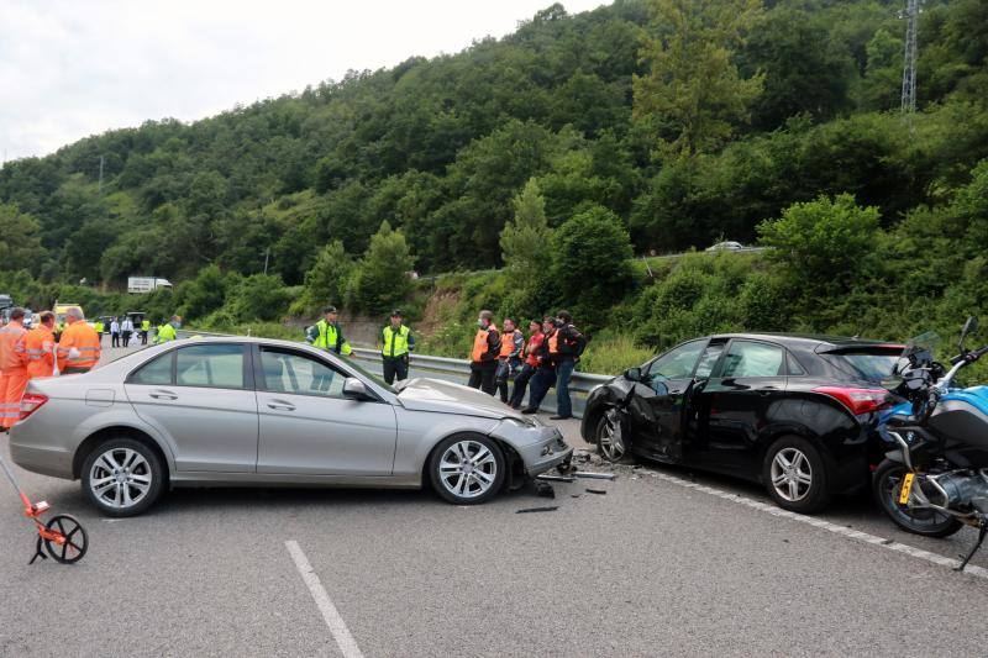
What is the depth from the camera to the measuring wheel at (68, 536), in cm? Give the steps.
Opposite edges: (65, 514), (65, 564)
True span across the line of sight: about 33.8 cm
Span in pixels = 564 - 514 = 50 px
Focal length: about 710 px
Distance = focal length * true span / span in pixels = 710 * 33.8 / 50 = 480.0 cm
